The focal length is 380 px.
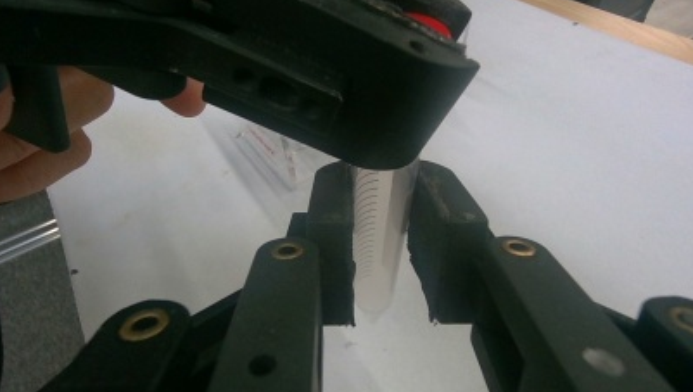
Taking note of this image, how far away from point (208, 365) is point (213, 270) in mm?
159

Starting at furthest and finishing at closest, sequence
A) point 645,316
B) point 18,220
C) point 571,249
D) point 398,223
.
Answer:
point 18,220
point 571,249
point 398,223
point 645,316

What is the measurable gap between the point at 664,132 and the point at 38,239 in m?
1.417

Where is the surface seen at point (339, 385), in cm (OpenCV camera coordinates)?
(-0.3, 8.6, 16.8)

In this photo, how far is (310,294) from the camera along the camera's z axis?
0.199 feet

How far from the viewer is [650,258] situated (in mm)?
203

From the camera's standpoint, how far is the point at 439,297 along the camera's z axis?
0.262 feet

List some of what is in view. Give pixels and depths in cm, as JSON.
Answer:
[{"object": "tube", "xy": [381, 240], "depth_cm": 9.6}]

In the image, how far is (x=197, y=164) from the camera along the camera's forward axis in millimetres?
270

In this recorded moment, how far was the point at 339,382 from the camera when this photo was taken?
16.9 centimetres

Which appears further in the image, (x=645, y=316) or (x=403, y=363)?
(x=403, y=363)

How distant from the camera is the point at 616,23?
1.401 ft

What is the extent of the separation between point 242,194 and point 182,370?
0.655ft

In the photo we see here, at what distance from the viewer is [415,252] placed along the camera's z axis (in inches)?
3.70

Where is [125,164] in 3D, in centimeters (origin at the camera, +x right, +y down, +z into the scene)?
(-16.0, -2.2, 27.3)

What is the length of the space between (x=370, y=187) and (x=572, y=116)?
27.1 cm

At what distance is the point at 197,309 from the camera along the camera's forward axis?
19.6 centimetres

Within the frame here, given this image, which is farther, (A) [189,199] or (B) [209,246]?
(A) [189,199]
